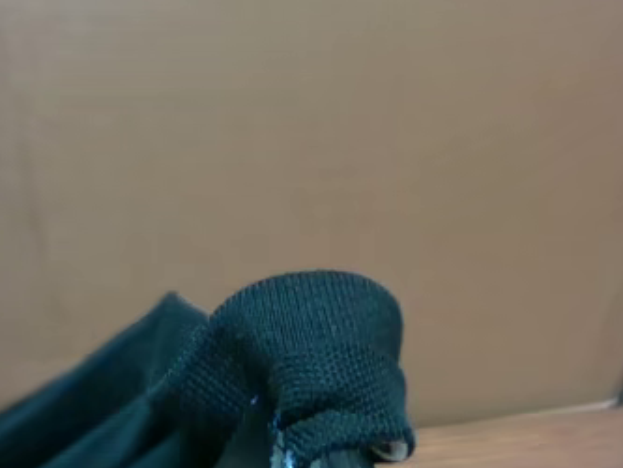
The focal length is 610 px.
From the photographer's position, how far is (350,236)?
0.597 meters

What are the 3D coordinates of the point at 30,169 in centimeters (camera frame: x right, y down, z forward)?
(-23.4, -5.4, 49.6)

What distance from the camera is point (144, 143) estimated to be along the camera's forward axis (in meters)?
0.505

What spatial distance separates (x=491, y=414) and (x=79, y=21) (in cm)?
64.4

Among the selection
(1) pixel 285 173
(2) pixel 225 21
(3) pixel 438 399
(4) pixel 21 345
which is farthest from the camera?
(3) pixel 438 399

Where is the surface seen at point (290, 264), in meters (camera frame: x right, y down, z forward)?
(-0.021, 0.030, 0.601)

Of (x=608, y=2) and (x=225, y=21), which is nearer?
(x=225, y=21)

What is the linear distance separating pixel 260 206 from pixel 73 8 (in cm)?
22.8

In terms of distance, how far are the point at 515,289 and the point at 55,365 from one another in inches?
19.39

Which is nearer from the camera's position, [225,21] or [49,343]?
[225,21]

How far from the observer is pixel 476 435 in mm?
737

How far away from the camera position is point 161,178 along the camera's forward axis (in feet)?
1.725

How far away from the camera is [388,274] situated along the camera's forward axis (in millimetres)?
630

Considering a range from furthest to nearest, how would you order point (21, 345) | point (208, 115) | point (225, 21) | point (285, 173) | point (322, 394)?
point (21, 345), point (285, 173), point (208, 115), point (225, 21), point (322, 394)

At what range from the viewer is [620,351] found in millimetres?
760

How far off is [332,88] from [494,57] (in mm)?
145

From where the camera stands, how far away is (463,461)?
0.705 m

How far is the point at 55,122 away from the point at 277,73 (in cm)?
18.5

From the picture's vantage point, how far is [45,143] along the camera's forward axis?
1.598ft

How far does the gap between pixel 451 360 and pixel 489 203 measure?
208 mm

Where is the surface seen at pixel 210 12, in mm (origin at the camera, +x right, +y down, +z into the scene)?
(-78, -171, 459)

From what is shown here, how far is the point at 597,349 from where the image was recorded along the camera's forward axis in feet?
2.462

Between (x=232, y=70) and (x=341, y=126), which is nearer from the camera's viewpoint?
(x=232, y=70)
